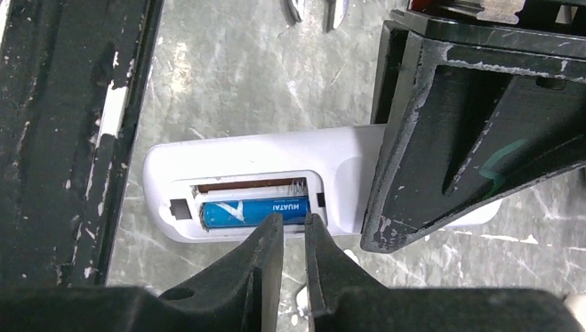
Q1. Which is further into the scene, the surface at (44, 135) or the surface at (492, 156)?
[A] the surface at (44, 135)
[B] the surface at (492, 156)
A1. A

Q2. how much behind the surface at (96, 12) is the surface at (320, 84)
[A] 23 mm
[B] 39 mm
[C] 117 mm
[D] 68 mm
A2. D

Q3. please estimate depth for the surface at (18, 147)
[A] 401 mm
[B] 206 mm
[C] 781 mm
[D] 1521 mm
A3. B

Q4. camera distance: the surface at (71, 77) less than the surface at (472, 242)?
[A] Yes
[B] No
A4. A

